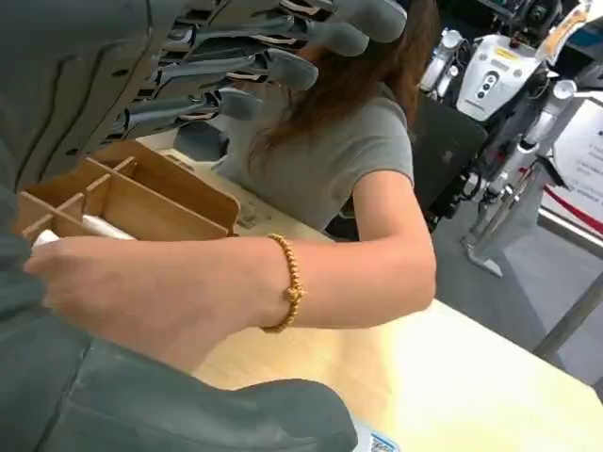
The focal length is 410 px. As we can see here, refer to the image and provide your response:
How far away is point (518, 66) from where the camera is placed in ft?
5.325

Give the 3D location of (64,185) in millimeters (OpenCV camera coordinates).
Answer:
(-170, -30, 296)

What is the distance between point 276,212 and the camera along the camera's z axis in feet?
2.220

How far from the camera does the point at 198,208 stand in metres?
0.312

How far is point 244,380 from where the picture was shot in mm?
344

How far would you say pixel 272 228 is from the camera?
618 mm

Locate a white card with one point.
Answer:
[102, 227]

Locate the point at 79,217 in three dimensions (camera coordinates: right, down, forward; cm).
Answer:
(-15.1, -0.6, 28.0)

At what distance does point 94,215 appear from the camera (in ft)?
0.974

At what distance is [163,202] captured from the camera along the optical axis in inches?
11.48

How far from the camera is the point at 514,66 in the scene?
1628 mm
